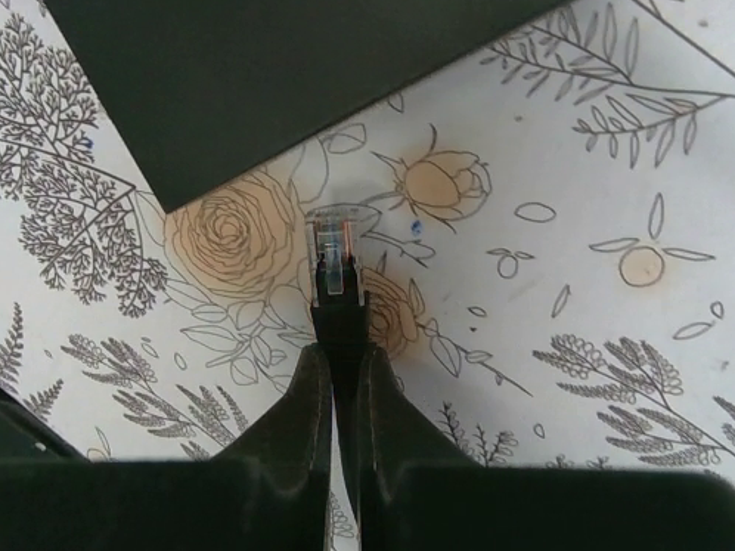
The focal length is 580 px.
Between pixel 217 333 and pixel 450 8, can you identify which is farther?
pixel 217 333

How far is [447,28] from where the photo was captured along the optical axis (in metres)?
0.098

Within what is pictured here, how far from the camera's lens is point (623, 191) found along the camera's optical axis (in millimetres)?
122

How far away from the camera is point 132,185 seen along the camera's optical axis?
0.152 m

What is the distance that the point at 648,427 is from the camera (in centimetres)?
13.9

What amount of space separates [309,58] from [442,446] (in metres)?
0.069

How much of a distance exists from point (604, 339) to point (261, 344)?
88mm

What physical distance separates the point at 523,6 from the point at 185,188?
72mm

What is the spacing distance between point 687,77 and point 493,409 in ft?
0.281

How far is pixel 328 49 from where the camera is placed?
0.102 metres

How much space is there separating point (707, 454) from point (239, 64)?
0.136m

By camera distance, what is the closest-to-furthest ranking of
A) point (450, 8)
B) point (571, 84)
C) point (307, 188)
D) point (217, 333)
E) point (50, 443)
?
point (450, 8)
point (571, 84)
point (307, 188)
point (217, 333)
point (50, 443)

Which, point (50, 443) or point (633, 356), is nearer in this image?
point (633, 356)

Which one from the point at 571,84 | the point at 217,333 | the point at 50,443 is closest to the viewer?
the point at 571,84

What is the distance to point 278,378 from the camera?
0.162 metres

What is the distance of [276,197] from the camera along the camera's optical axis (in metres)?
0.143

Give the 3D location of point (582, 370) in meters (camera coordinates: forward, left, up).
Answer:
(0.138, -0.051, -0.022)

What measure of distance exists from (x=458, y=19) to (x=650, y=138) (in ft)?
0.160

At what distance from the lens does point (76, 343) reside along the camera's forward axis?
17.7 centimetres

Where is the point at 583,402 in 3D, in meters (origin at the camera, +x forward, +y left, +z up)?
(0.141, -0.052, -0.031)

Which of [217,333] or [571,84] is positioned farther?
[217,333]

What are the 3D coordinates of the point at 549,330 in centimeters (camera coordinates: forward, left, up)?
(13.7, -4.3, -1.3)

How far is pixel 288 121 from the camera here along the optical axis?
0.109 m
